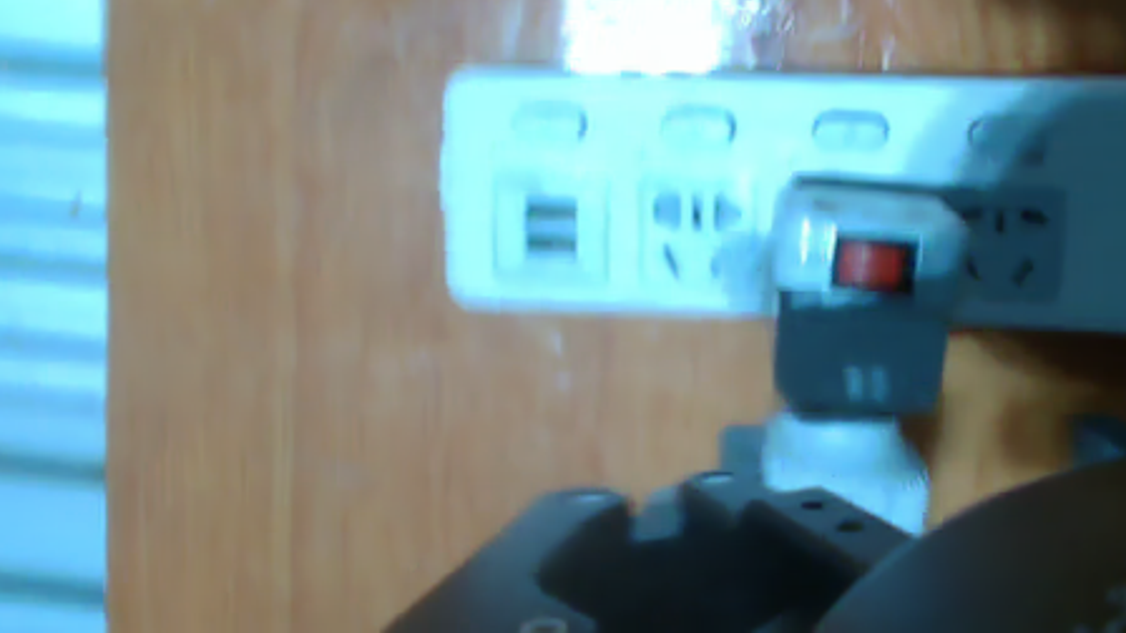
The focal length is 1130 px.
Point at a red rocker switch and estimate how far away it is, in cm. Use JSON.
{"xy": [875, 262], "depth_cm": 24.9}
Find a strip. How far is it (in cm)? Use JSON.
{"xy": [652, 194], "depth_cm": 31.8}
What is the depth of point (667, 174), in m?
0.32
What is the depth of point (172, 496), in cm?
37.7
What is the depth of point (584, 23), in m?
0.34
